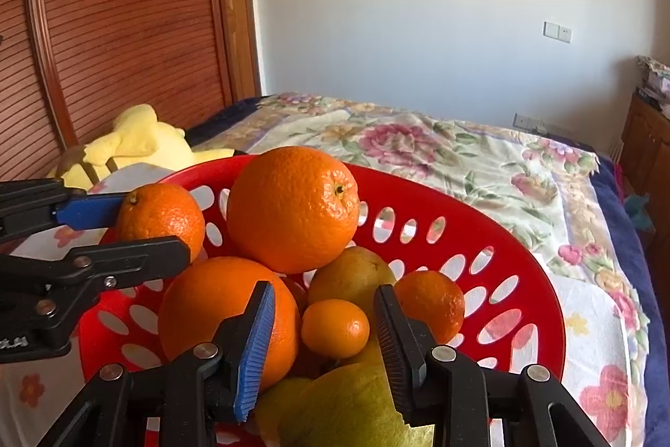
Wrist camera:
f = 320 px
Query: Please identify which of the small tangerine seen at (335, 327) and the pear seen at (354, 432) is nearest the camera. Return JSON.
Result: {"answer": "pear"}
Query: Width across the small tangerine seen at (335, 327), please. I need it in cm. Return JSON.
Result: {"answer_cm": 3.5}
